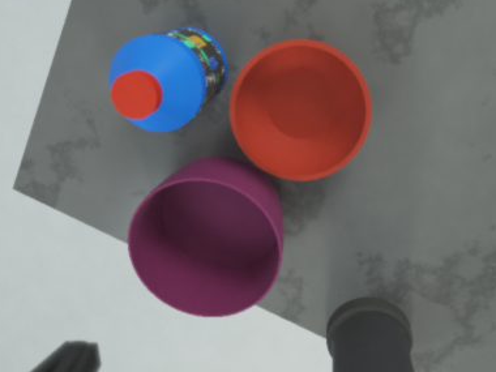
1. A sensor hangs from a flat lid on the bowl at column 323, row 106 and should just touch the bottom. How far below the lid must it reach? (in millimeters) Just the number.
39
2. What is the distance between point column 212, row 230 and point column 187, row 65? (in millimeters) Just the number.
200
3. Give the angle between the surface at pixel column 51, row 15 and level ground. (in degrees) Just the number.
0
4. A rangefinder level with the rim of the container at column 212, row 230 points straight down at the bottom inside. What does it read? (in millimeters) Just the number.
76
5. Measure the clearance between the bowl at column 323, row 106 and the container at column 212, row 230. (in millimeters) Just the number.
13
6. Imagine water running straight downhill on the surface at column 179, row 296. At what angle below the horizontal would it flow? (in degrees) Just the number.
88
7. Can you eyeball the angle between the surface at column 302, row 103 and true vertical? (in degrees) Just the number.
90
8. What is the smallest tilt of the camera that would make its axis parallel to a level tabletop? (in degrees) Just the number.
68
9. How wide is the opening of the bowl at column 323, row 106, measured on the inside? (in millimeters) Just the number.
108
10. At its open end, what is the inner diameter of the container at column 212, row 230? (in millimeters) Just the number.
129
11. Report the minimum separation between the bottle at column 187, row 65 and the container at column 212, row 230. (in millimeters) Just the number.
44
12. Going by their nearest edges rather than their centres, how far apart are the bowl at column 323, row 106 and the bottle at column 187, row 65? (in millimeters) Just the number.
13
